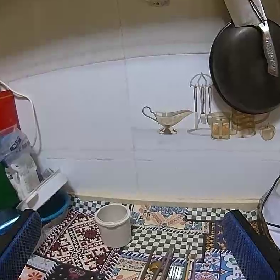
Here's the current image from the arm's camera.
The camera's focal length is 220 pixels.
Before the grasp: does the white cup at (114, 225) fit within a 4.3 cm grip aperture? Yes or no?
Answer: no
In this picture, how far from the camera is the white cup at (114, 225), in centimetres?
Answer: 50.7 cm
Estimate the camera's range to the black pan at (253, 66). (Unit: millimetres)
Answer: 399 mm
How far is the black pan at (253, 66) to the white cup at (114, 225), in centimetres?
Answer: 49.0 cm
